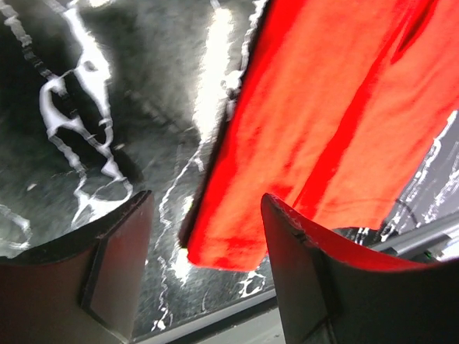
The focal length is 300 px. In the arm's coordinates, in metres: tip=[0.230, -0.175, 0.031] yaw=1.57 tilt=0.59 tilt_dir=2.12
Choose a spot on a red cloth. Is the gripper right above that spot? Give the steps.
Red cloth: pixel (348, 95)
Where the gripper would land: (186, 175)
Offset right in the picture ≈ 0.115 m
Offset up in the picture ≈ 0.027 m
Picture right, in the arm's axes = (cos(yaw), sin(yaw)) = (cos(1.57), sin(1.57)) = (0.001, 1.000)
Picture up, in the arm's axes = (-sin(yaw), cos(yaw)) = (-1.000, 0.001)
Move = offset right × picture right + offset up × picture up = 0.115 × (0.001, 1.000) + 0.027 × (-1.000, 0.001) = (-0.027, 0.115) m
Target = tip + move = (0.230, -0.175) + (-0.027, 0.115) = (0.203, -0.060) m
Distance to move = √((-0.027)² + 0.115²) = 0.118 m
Lined up (within 0.02 m)? 0.118 ≥ 0.02, so no
